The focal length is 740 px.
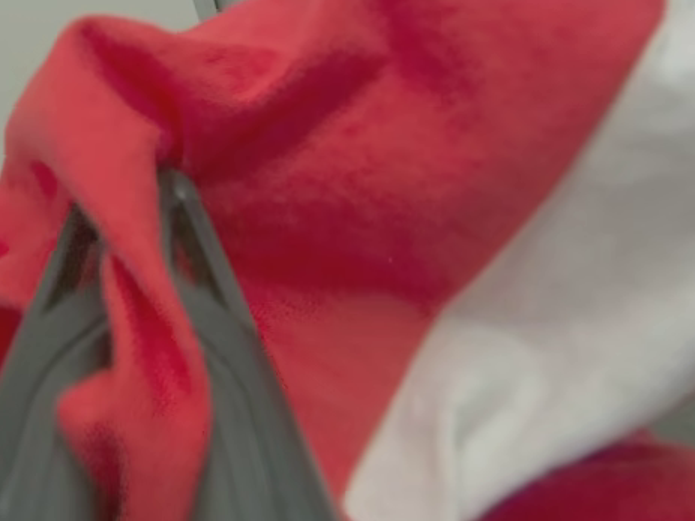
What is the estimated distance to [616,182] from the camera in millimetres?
94

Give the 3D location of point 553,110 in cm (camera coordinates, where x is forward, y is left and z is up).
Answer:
(9.3, -2.4, 1.8)

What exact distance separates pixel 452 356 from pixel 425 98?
31mm

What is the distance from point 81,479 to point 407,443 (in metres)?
0.039

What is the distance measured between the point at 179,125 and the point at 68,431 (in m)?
0.044

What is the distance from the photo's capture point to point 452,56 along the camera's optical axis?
95 mm

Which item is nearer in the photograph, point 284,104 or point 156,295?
point 156,295

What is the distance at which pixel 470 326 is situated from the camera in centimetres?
9.7

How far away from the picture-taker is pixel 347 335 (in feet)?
0.317

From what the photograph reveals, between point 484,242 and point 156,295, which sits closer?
point 156,295

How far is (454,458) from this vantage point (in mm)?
89

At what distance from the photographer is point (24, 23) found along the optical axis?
57.4 centimetres

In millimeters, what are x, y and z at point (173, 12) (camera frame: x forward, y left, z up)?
(686, 164, 243)

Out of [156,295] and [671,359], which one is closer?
[156,295]

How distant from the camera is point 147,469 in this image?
2.47 inches

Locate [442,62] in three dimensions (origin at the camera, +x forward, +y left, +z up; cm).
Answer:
(9.5, -1.2, 2.5)

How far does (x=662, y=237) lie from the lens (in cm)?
9.5

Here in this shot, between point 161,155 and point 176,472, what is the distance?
4.4cm

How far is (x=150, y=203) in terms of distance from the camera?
0.267 ft
